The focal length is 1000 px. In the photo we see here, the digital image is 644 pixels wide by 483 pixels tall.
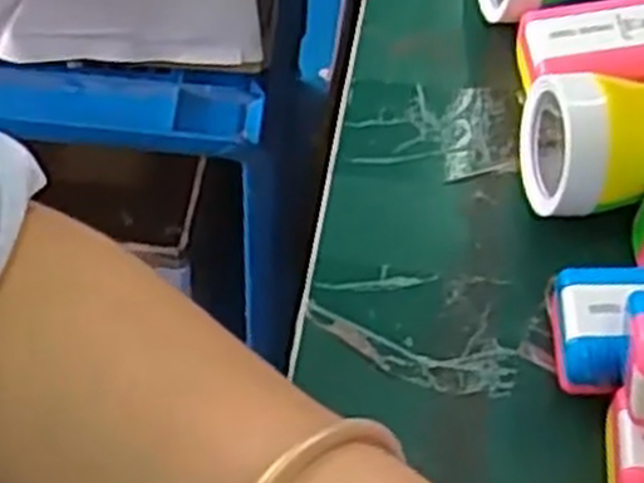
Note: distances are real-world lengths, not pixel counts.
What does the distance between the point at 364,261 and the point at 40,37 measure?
0.340m

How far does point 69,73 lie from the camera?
65.7 centimetres

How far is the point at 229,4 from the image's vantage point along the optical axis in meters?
0.598

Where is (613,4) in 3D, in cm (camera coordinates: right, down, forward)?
(11.7, -9.6, 41.0)

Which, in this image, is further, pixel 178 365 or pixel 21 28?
pixel 21 28

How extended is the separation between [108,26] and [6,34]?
7.0 centimetres

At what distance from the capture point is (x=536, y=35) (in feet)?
1.327

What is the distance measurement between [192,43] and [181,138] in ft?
0.200

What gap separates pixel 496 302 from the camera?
1.263 ft

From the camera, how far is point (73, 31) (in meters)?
0.629

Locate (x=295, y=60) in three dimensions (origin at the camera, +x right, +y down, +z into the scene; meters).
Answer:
(-0.035, -0.234, 1.299)

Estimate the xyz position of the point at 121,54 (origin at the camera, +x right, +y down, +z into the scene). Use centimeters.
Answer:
(-13.0, -12.1, 64.4)

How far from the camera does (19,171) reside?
30.2cm

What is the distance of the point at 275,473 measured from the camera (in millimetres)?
239

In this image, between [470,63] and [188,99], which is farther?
[188,99]

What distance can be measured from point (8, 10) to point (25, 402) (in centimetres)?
39.5

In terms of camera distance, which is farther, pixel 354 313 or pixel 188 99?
pixel 188 99

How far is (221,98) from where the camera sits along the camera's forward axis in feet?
2.167

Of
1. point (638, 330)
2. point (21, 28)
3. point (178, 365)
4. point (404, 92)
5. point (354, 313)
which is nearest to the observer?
point (178, 365)

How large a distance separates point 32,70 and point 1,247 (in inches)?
15.91

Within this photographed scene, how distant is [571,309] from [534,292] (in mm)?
38

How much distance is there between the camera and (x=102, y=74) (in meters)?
0.659

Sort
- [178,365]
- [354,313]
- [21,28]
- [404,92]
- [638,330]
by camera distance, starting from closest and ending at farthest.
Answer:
1. [178,365]
2. [638,330]
3. [354,313]
4. [404,92]
5. [21,28]
